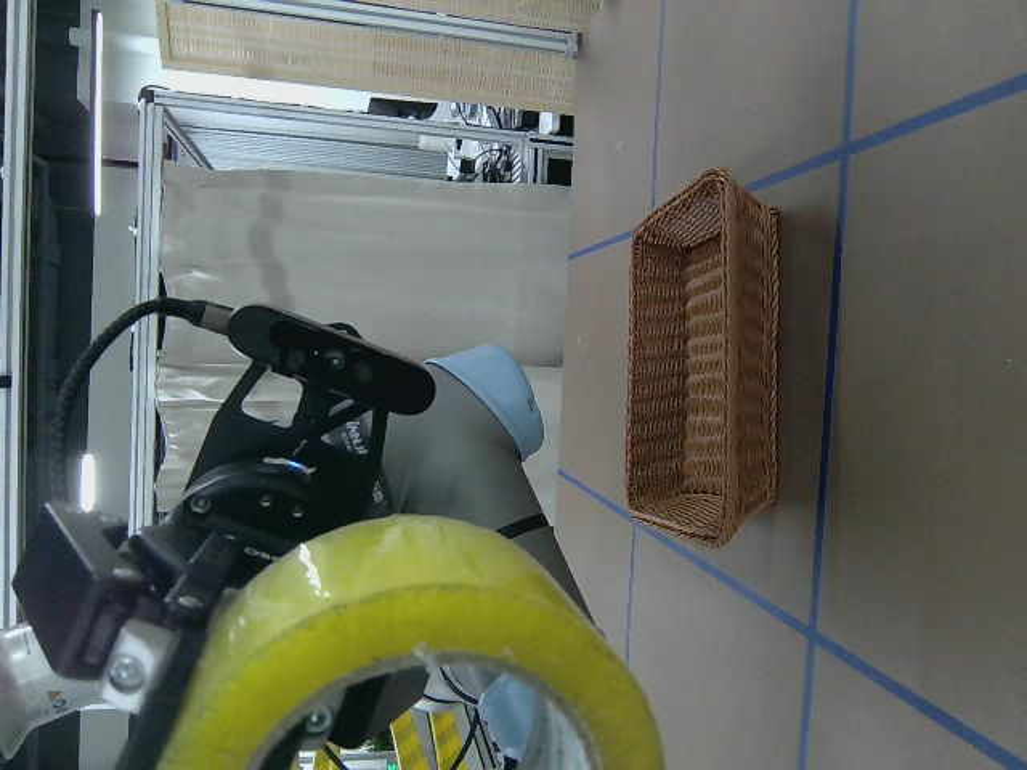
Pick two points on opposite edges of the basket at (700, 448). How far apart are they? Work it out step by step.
Actual size ≈ 34.5 cm
Edges: (700, 542), (703, 175)
Size in pixels = √((703 - 700)² + (542 - 175)²) = 367 px
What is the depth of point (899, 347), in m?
0.54
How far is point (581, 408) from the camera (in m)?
1.28
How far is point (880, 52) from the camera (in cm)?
56.6
